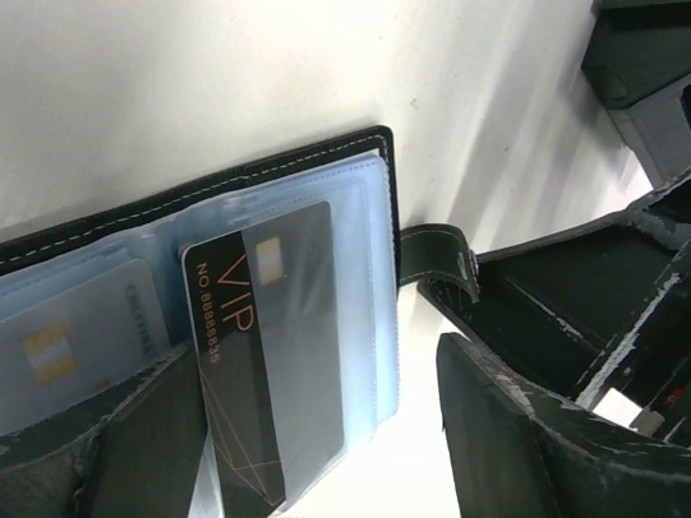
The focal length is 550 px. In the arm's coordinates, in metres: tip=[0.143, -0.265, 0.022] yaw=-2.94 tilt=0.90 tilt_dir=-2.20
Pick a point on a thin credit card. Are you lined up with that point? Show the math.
Thin credit card: at (4, 378)
Where the gripper would land if lowered vertically: (298, 335)
Offset right in the image ≈ -0.072 m
Offset up in the image ≈ 0.013 m (measured parallel to the ground, though from here the point appears below the landing spot)
Image right, in the arm's axes = (cos(yaw), sin(yaw)) = (cos(-2.94), sin(-2.94)) = (-0.980, -0.200)
Image up, in the arm's axes = (-sin(yaw), cos(yaw)) = (0.200, -0.980)
Move = offset right * image right + offset up * image up = -0.072 * (-0.980, -0.200) + 0.013 * (0.200, -0.980) = (0.073, 0.002) m
Goal = tip + move = (0.143, -0.265) + (0.073, 0.002) = (0.216, -0.263) m
Length of the move = sqrt(0.073^2 + 0.002^2) = 0.073 m
Lined up (within 0.02 m)? 0.073 >= 0.02, so no
